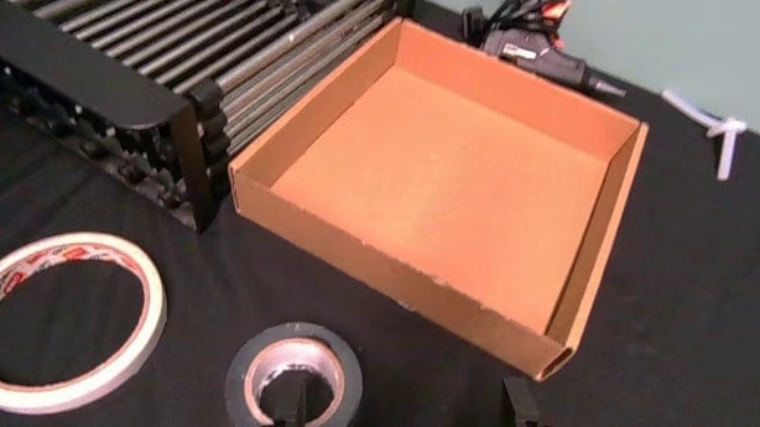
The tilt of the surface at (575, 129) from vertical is 3°.
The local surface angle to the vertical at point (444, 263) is 89°.
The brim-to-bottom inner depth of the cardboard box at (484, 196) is 3.8 cm.
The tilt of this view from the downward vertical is 40°.
